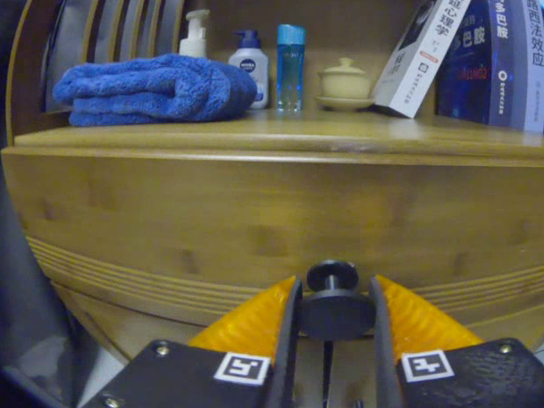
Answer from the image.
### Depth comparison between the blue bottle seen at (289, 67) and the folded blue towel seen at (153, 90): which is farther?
blue bottle

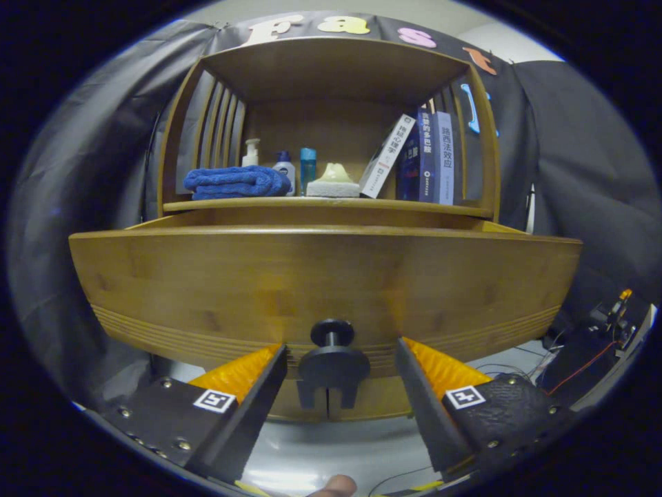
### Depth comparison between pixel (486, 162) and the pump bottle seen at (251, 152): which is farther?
pump bottle seen at (251, 152)

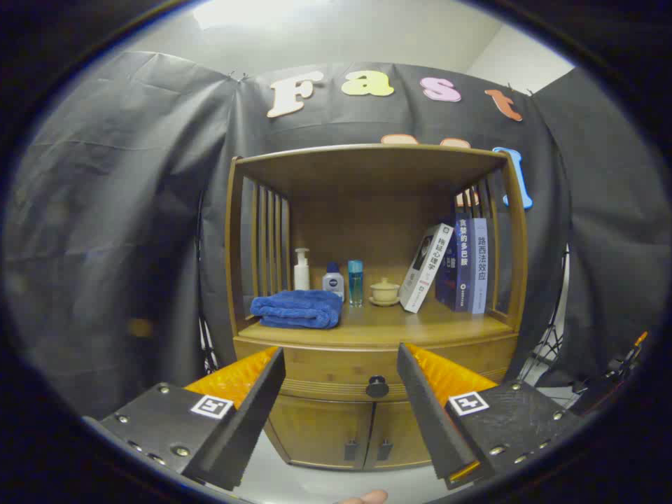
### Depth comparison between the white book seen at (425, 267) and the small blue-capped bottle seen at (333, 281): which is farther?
small blue-capped bottle

